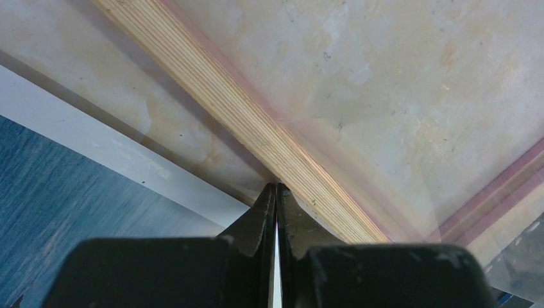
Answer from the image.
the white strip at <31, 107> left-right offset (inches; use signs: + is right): -3.7
